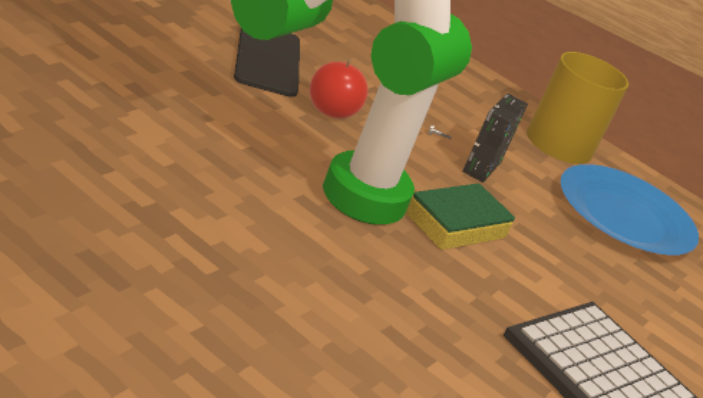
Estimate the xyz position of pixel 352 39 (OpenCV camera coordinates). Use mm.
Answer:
(1, -215, 1492)

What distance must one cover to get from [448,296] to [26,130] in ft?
1.434

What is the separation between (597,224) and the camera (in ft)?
4.113

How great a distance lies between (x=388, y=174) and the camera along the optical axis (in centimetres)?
112.0

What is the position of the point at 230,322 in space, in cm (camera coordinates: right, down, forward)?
(-10.2, 10.3, 94.0)

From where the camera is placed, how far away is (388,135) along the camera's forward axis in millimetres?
1094

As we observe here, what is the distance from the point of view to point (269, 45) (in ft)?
4.516

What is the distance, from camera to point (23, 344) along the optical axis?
2.774 ft

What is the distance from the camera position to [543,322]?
1057 mm

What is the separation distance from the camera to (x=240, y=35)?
1378mm

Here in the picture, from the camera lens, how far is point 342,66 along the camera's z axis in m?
1.265

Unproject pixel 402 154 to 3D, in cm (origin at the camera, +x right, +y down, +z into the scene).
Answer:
(5.1, -4.5, 111.1)

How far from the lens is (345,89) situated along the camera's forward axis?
125.2 centimetres
